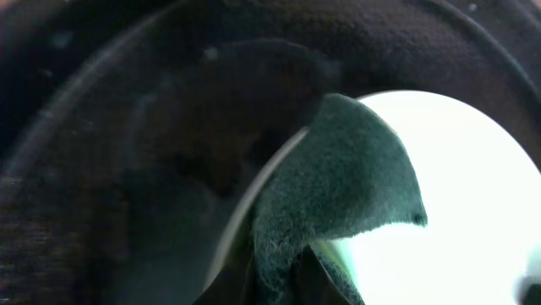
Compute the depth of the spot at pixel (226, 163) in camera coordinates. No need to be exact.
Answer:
approximately 103 mm
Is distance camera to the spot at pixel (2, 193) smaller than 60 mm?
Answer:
no
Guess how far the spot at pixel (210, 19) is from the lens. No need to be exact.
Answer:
approximately 106 mm
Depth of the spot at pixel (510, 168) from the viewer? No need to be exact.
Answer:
approximately 156 mm
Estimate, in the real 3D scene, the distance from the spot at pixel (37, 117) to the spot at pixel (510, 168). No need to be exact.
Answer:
approximately 222 mm
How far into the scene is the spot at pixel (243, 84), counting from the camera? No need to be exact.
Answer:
approximately 109 mm
